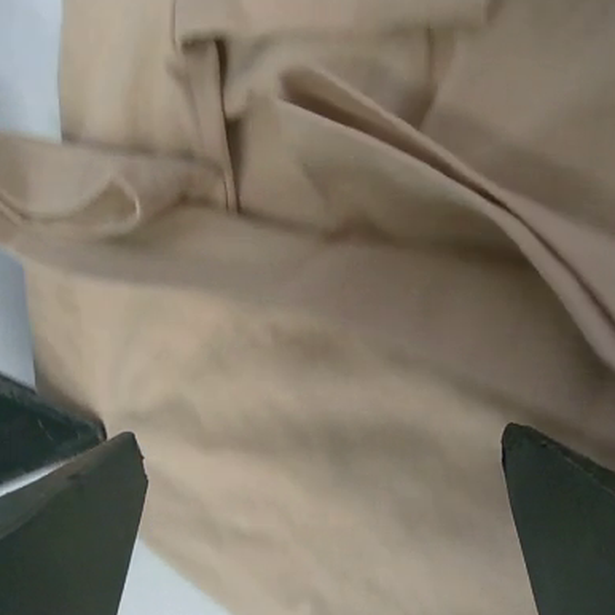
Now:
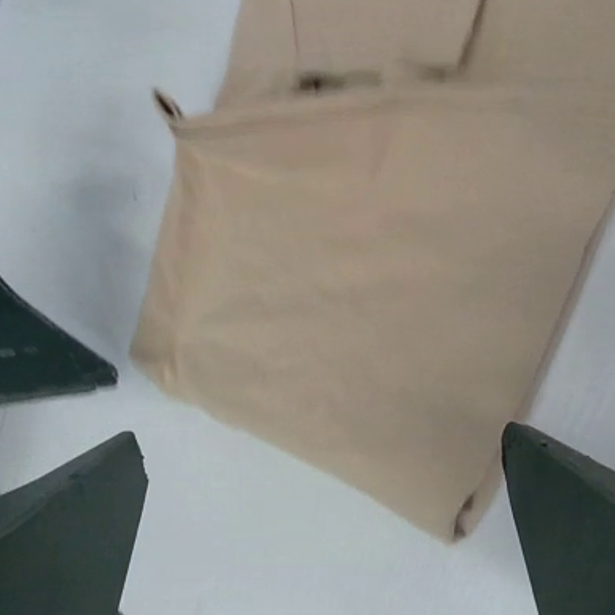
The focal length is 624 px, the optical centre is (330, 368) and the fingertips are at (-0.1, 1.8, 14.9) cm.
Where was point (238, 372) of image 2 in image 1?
[182, 514]
